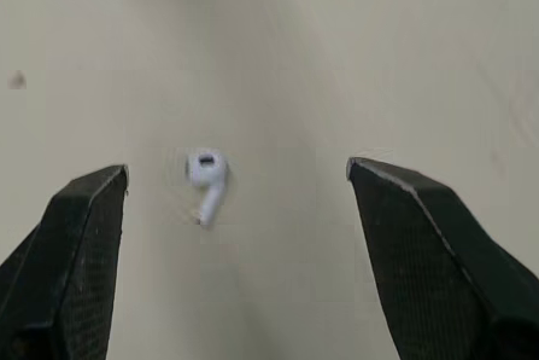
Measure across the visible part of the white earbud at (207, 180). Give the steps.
True span ≈ 3.2 cm
Edge pixels: (207, 150), (207, 226)
Span in the image = 226 - 150 = 76 px
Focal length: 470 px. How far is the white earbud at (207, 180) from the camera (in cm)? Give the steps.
Depth = focal length · true span / span in the image = 470 · 3.2 / 76 = 19.8 cm
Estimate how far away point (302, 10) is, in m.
0.231
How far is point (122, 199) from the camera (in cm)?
9.8
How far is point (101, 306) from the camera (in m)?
0.077
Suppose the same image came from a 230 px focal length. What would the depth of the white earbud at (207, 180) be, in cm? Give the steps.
Depth = focal length · true span / span in the image = 230 · 3.2 / 76 = 9.7 cm
